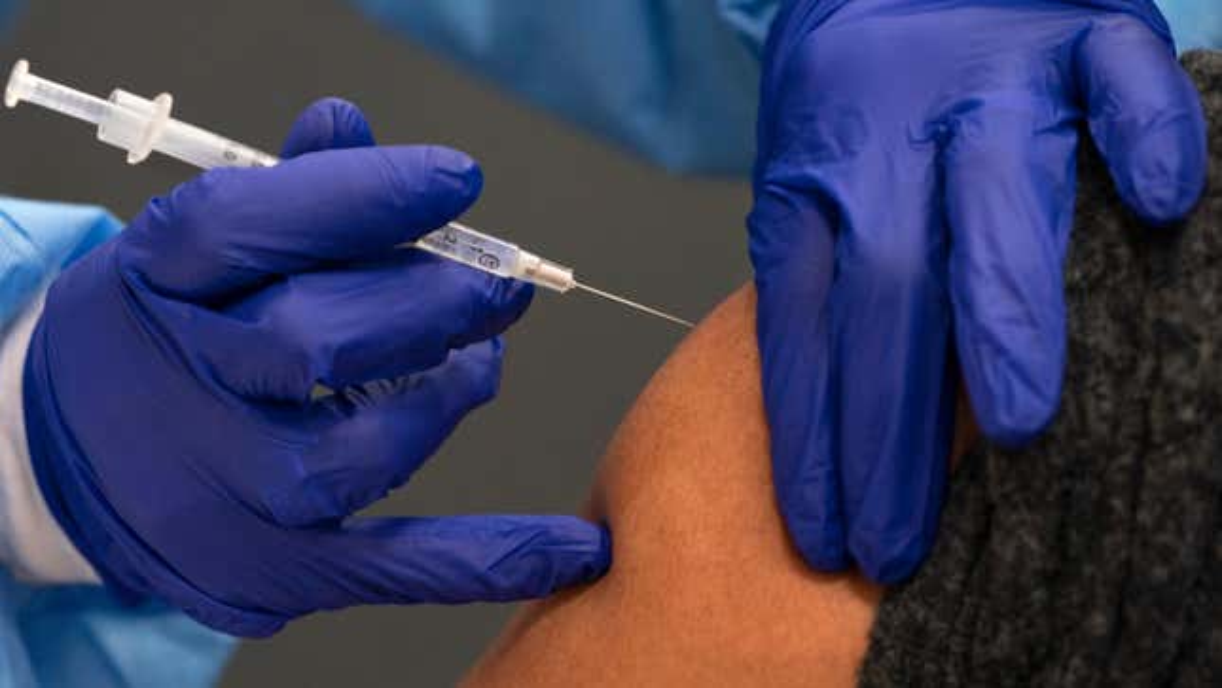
[INFO] the needle z distance from camera: 41 cm
[INFO] measured depth of the spot at (626,69): 51 cm
[INFO] spatial distance the needle located at (635,306) to the blue nitrile glove located at (247,368): 8 cm
[INFO] spatial distance the syringe barrel located at (173,135) to the spot at (626,69): 14 cm
[INFO] spatial distance the spot at (21,446) to the spot at (931,489): 19 cm
[INFO] lens-to-syringe barrel located at (173,135) distance: 40 cm
